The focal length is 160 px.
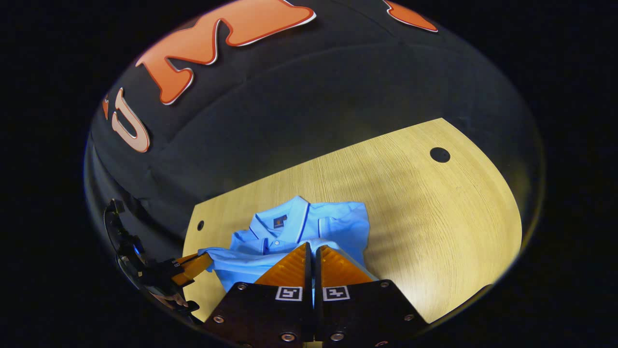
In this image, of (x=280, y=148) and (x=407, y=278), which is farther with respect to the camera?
(x=280, y=148)

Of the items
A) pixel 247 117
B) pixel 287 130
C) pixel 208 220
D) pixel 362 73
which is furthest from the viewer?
pixel 208 220

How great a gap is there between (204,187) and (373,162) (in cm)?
58.0

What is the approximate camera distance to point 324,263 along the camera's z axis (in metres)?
0.099

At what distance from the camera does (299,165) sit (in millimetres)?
448

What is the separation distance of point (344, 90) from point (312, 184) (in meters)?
0.255

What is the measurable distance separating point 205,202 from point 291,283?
671mm

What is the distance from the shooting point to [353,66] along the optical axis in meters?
0.198

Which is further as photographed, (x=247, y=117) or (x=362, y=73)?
(x=247, y=117)

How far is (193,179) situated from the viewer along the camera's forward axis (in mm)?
440

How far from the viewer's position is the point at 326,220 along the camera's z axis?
0.958 feet

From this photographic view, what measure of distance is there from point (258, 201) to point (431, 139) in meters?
0.521

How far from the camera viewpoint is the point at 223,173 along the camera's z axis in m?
0.434

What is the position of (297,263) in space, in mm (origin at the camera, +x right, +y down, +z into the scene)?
(-9, 73, 99)

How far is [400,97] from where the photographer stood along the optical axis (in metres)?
0.259

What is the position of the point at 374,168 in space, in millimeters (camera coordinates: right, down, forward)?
(149, -25, 333)

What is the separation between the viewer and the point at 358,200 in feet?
0.983

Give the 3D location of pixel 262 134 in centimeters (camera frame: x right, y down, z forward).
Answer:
(-10.6, -11.1, 32.5)

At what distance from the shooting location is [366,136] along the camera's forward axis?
0.379m

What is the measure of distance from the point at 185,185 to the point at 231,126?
0.399m

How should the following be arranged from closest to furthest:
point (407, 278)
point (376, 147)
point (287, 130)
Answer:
point (407, 278)
point (287, 130)
point (376, 147)

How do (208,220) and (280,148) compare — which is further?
(208,220)

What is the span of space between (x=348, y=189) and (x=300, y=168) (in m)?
0.167
